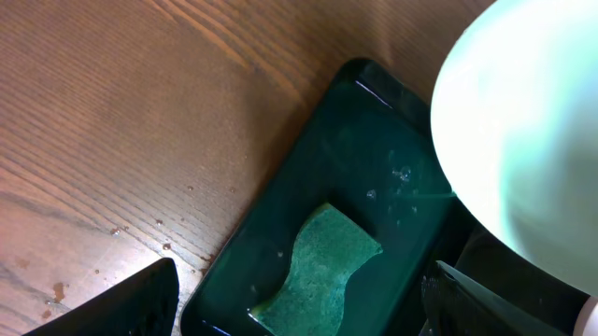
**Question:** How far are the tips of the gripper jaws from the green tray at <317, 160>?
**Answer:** 195 mm

